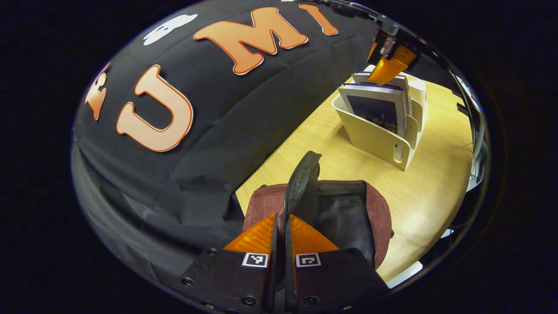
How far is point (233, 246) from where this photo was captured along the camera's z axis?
7.8 cm

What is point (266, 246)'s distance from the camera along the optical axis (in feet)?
0.264

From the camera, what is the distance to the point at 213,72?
1.109 ft

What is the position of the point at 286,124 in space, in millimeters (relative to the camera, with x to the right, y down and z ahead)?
(43, -189, 629)

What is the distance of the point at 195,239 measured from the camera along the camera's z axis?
0.437 metres

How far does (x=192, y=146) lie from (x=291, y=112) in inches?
18.05

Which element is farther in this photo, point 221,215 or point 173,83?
point 221,215

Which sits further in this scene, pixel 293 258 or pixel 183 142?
pixel 183 142

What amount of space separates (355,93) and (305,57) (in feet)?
1.246

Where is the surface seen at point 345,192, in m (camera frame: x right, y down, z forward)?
(0.183, 0.101, 0.337)

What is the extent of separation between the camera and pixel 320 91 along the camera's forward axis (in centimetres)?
60.5

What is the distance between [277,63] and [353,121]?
37.6cm

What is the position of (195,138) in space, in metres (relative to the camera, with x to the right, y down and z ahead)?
(-0.314, -0.091, 0.465)

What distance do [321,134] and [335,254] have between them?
56.7 cm

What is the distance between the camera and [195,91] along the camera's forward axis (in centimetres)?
35.4

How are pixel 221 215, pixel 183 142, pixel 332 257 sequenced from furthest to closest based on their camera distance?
pixel 221 215, pixel 183 142, pixel 332 257

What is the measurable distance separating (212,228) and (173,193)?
10.51 inches

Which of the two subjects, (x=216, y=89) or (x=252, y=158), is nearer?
(x=216, y=89)

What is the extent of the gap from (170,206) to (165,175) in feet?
0.530

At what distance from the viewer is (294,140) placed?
2.176 ft

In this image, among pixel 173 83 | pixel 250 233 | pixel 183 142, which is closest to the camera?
pixel 250 233

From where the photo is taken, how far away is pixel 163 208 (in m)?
0.431

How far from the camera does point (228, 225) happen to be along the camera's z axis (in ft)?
1.835
